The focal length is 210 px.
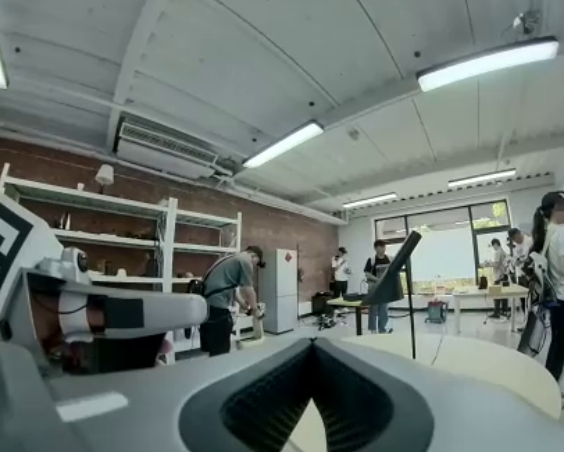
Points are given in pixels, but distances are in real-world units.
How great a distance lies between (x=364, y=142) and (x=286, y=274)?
2328 mm

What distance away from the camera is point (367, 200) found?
3700 mm

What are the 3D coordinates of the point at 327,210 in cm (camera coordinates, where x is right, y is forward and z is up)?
(113.7, 523.4, 39.5)

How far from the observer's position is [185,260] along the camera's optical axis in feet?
9.46

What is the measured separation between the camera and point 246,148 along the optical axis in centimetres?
280.3

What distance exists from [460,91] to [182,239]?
3771mm

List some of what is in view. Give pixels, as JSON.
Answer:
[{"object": "lamp", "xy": [395, 267]}]

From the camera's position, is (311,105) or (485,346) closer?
(485,346)

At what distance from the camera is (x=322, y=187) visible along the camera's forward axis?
4099 millimetres

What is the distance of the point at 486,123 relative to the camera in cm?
164.0

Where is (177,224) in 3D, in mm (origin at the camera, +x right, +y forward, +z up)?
(-1500, 2918, 28)

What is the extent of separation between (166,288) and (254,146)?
6.647 feet

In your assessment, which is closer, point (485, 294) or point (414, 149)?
point (485, 294)

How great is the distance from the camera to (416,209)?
432.6 cm

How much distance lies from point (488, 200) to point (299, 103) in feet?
14.18

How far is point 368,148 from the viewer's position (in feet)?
8.67

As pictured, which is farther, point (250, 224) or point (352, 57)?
point (250, 224)

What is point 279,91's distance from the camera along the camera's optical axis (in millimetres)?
1808
